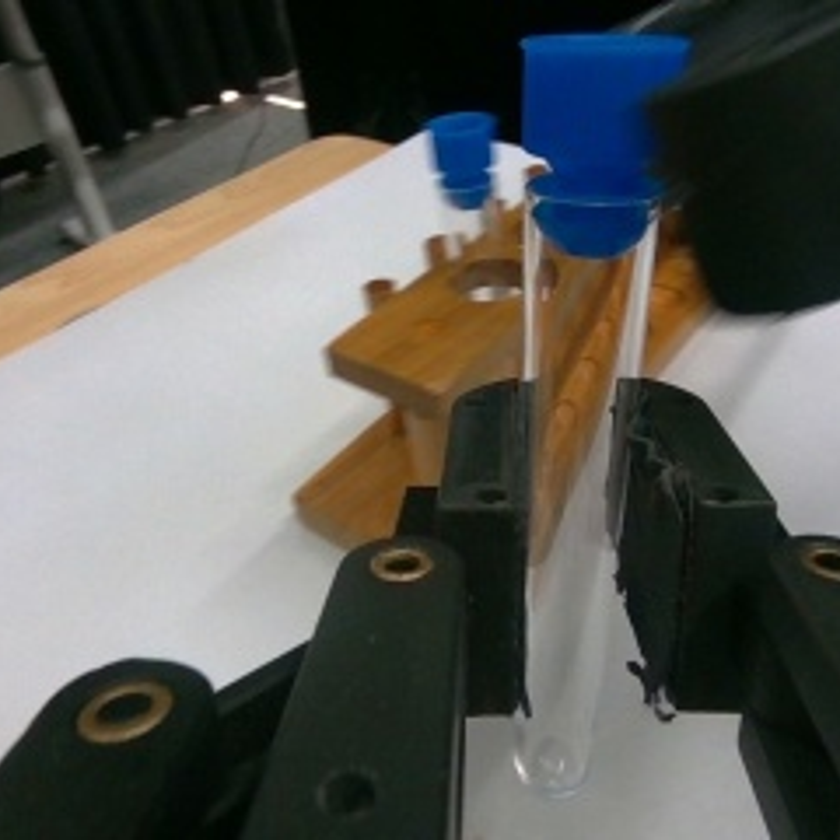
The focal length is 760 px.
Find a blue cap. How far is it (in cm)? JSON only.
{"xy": [460, 131], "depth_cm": 18.0}
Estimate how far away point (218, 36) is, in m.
2.153
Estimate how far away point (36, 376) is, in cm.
31.9
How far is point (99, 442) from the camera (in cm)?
28.7
